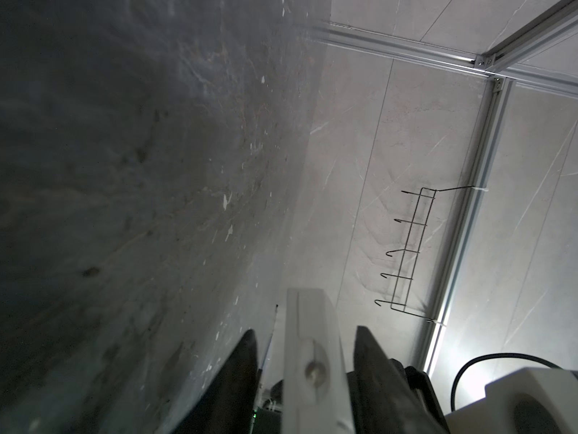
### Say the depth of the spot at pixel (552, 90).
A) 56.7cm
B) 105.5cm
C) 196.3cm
A)

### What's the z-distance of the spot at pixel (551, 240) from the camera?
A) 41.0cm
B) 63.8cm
B)

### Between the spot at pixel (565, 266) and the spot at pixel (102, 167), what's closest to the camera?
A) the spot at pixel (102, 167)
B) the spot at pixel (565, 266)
A)

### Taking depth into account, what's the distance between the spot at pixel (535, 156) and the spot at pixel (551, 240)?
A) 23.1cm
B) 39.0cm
A)

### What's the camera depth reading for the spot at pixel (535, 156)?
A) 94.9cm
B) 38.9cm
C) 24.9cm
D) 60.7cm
D)

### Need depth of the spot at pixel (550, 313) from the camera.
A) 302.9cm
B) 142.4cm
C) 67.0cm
C)

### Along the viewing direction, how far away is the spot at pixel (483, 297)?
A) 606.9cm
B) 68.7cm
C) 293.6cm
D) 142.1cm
B)

